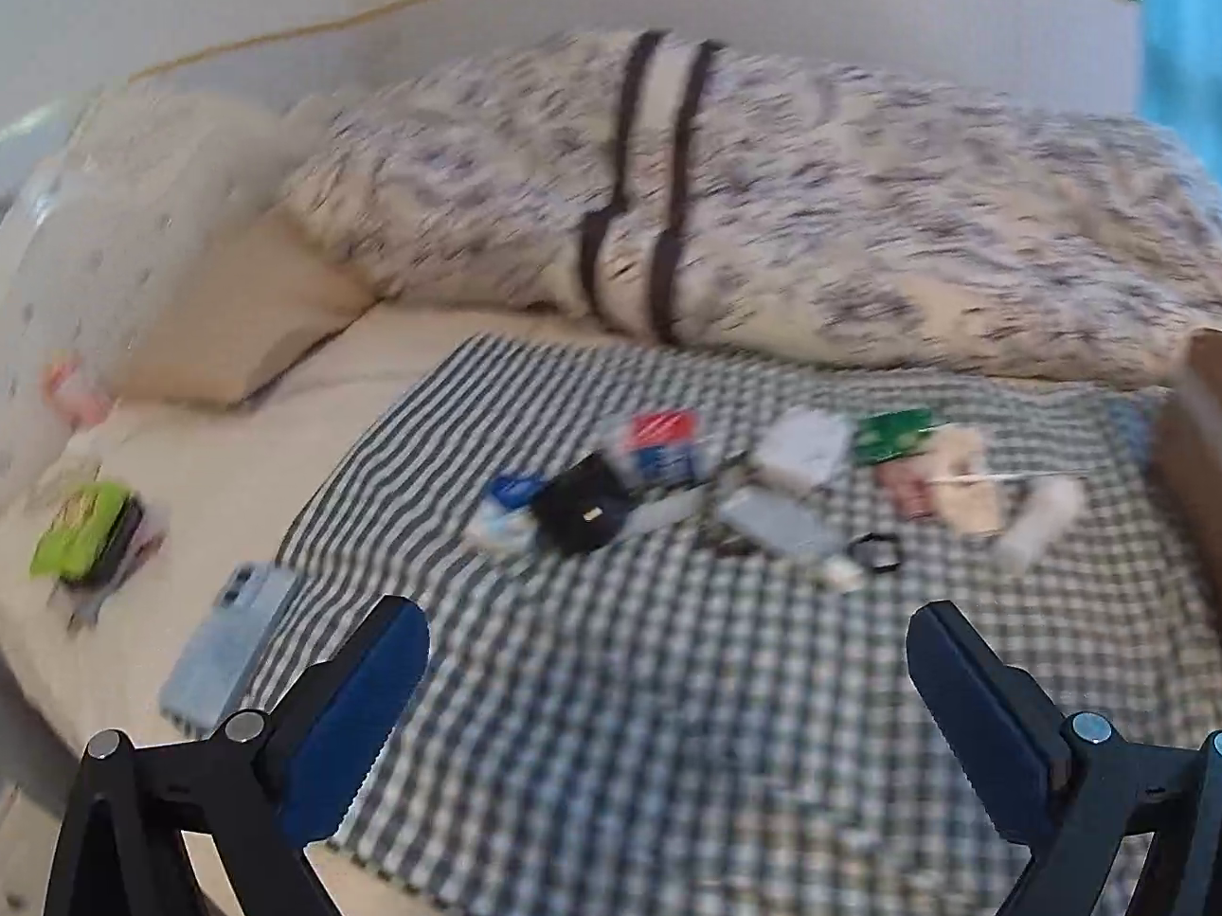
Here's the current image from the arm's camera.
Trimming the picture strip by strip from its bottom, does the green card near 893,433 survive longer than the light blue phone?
yes

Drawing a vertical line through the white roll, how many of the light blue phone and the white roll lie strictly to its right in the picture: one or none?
none

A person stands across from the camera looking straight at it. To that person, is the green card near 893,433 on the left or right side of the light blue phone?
left

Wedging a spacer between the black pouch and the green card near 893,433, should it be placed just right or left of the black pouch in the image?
right

